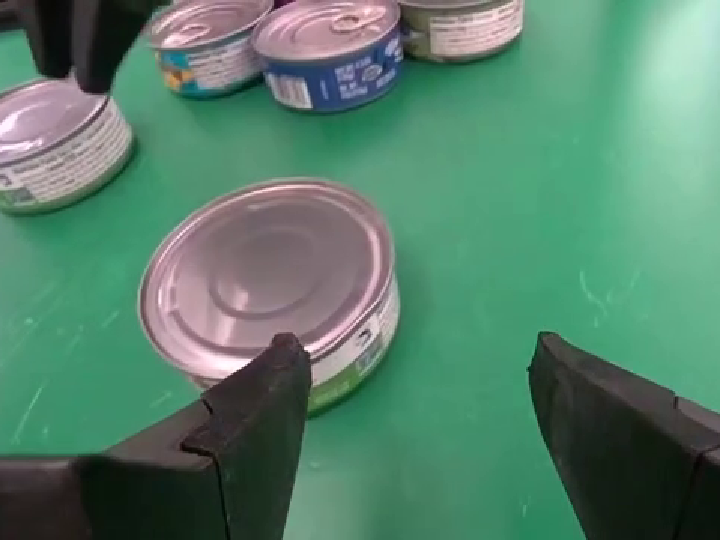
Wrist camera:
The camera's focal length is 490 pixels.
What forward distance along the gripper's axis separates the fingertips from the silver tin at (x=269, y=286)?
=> 0.041m more.
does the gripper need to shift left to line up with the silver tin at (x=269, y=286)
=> yes
